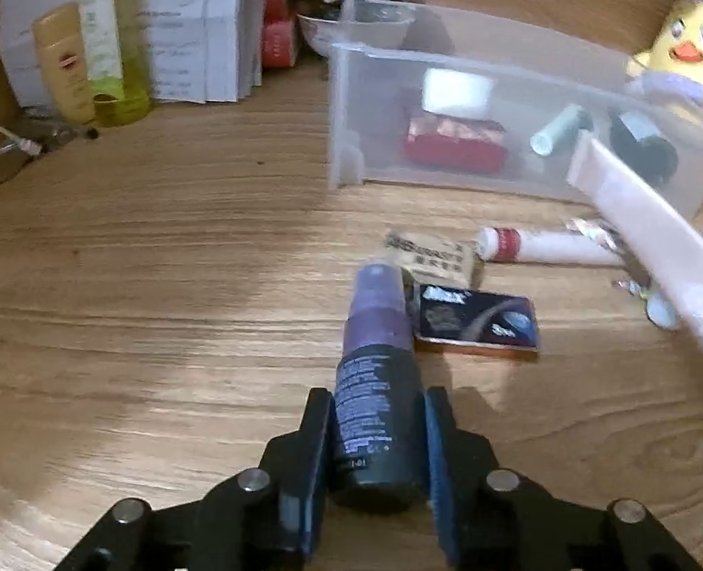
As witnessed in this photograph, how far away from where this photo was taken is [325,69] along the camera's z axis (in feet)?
1.14

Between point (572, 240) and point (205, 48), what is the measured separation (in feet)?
0.88

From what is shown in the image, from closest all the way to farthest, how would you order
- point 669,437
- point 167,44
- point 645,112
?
point 669,437 → point 645,112 → point 167,44

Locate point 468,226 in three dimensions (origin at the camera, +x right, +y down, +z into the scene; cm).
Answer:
(5.8, -3.0, 20.2)

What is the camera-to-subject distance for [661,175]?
0.656 feet

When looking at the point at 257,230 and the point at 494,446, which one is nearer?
the point at 494,446

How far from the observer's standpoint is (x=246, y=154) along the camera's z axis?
24.1 centimetres

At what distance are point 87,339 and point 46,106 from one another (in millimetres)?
254

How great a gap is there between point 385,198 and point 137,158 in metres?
0.16

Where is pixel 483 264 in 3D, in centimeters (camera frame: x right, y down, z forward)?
(6.0, -1.0, 18.4)

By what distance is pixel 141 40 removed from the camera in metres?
0.25

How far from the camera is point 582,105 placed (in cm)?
17.4

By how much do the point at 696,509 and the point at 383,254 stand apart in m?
0.17

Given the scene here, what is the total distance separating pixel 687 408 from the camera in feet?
0.43

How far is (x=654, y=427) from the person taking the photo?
12.7 cm

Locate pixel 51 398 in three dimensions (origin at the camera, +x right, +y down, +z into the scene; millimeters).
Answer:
(-116, 42, 127)

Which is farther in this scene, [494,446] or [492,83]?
[492,83]

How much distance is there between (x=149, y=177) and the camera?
22.3 centimetres

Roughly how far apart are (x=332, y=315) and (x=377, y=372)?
51 millimetres

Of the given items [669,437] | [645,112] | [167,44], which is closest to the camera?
[669,437]

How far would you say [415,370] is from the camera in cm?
12.0

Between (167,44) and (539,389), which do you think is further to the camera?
(167,44)

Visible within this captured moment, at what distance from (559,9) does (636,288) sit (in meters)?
0.37
